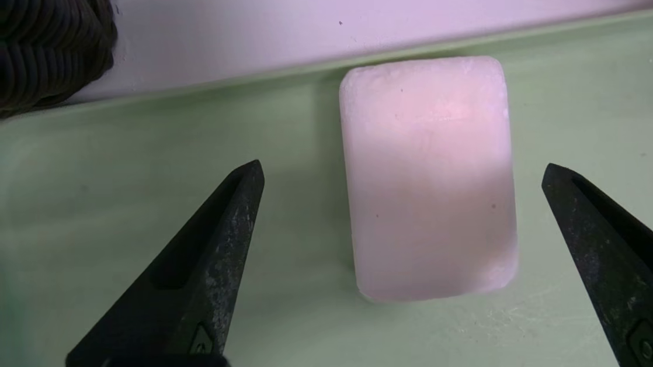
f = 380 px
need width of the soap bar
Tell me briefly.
6.0 cm or so.
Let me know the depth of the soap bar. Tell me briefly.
Roughly 13.4 cm from the viewpoint.
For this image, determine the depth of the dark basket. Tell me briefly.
Depth: 11.0 cm.
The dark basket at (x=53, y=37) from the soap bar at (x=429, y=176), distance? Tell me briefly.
Close to 12.4 cm.
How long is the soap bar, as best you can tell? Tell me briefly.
I'd say 8.6 cm.
